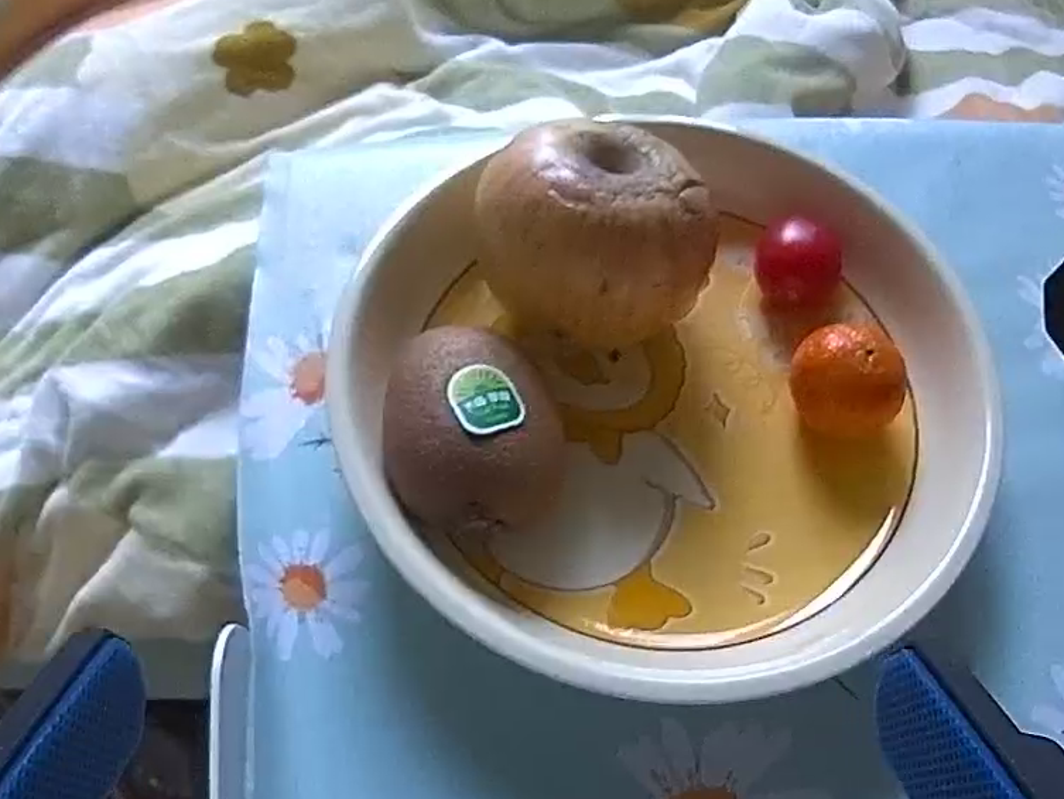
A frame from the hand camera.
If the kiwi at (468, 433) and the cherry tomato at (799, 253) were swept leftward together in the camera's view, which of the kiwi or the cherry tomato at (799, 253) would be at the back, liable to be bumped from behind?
the cherry tomato

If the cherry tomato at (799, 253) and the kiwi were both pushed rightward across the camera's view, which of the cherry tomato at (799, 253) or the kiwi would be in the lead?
the cherry tomato

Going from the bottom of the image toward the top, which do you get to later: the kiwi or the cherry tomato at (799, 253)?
the cherry tomato

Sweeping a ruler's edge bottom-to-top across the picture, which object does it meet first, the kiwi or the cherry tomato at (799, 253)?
the kiwi

